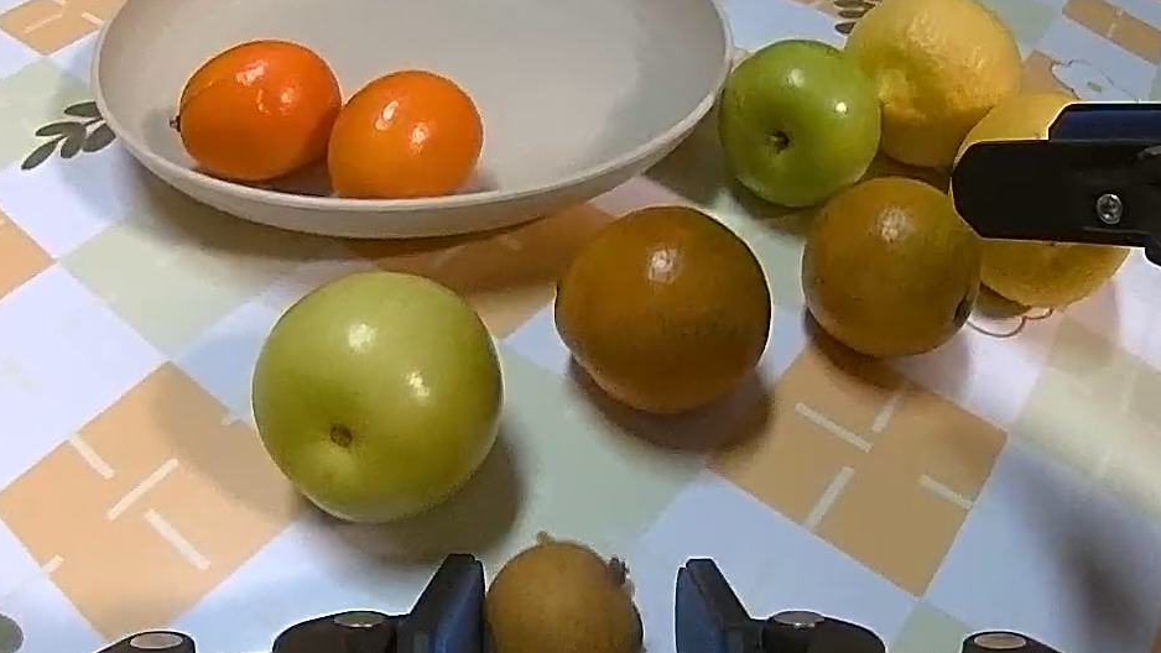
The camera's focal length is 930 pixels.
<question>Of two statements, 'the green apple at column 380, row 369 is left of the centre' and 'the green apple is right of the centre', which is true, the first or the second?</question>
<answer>the first</answer>
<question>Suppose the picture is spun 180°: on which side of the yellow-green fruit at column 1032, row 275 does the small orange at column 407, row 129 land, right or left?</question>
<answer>right</answer>
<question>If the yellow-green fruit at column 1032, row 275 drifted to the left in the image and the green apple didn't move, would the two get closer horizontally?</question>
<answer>yes</answer>
